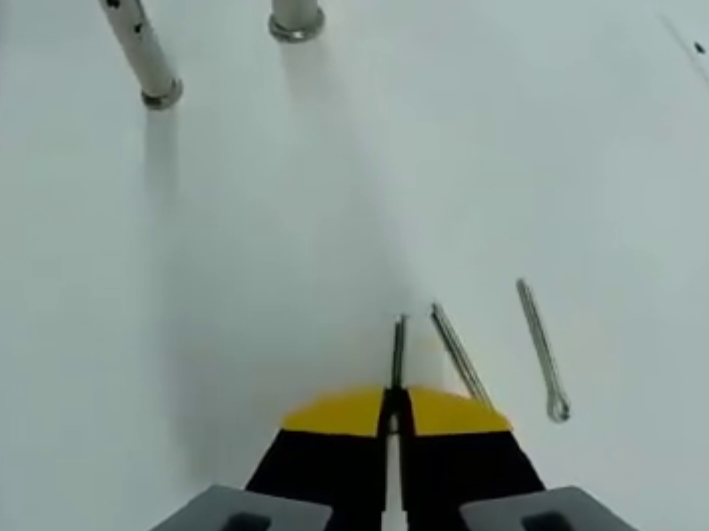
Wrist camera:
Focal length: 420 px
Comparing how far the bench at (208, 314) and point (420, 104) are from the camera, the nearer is the bench at (208, 314).
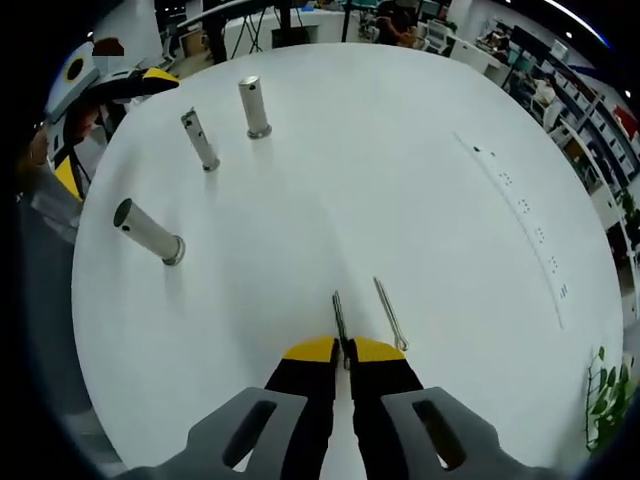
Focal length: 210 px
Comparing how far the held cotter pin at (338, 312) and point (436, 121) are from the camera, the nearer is the held cotter pin at (338, 312).
